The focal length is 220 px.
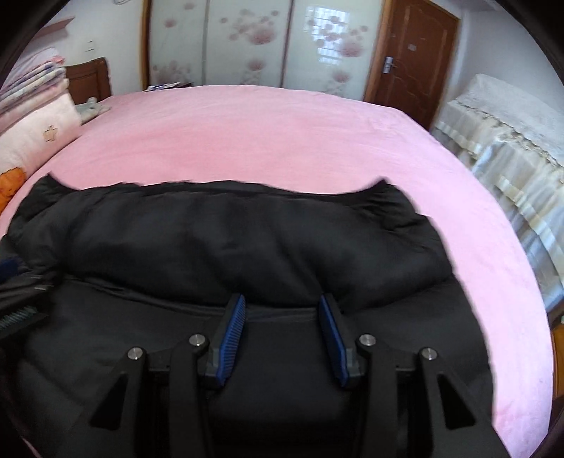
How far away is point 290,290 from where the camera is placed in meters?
0.126

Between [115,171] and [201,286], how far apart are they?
0.365 meters

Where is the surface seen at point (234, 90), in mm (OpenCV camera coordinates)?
(-233, -743, 851)

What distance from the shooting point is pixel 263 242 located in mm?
133

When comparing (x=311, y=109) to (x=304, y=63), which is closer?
(x=311, y=109)

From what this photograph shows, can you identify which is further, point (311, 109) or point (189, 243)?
point (311, 109)

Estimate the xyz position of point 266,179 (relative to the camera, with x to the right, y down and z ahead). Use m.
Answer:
(-0.022, -0.092, 0.307)

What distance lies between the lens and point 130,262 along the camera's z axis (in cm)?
12.6

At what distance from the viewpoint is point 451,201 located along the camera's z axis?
1.100 ft

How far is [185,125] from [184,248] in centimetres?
50.1

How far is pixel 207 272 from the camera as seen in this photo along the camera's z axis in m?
0.128

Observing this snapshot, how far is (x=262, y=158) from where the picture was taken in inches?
13.97

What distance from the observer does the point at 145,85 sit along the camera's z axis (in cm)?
138.0

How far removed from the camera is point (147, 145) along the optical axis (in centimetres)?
38.6

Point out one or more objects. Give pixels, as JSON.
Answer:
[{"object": "brown door", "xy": [412, 60]}, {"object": "floral sliding wardrobe", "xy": [247, 39]}]

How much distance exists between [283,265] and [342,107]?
872 millimetres

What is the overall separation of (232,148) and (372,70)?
174.5 cm

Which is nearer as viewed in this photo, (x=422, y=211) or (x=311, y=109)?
(x=422, y=211)
